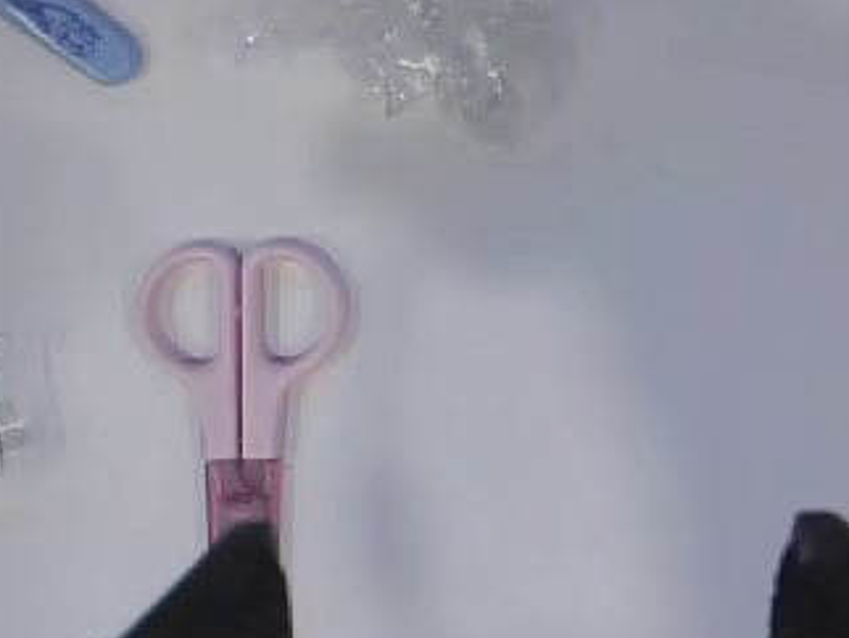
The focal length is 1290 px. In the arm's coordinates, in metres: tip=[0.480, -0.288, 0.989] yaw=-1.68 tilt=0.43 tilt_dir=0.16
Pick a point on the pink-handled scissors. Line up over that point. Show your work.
Pink-handled scissors: at (243, 359)
Spot straight below the gripper: (607, 377)
Error right in the picture ≈ -0.092 m
Error up in the picture ≈ 0.004 m
Picture right, in the arm's axes = (cos(yaw), sin(yaw)) = (cos(-1.68), sin(-1.68)) = (-0.109, -0.994)
Picture up, in the arm's axes = (-sin(yaw), cos(yaw)) = (0.994, -0.109)
Move = error right · picture right + error up · picture up = -0.092 · (-0.109, -0.994) + 0.004 · (0.994, -0.109) = (0.014, 0.091) m
New position = tip + move = (0.480, -0.288) + (0.014, 0.091) = (0.494, -0.197) m
Distance to move = √(0.014² + 0.091²) = 0.092 m
Lined up to begin with (within 0.02 m)? 0.092 ≥ 0.02, so no
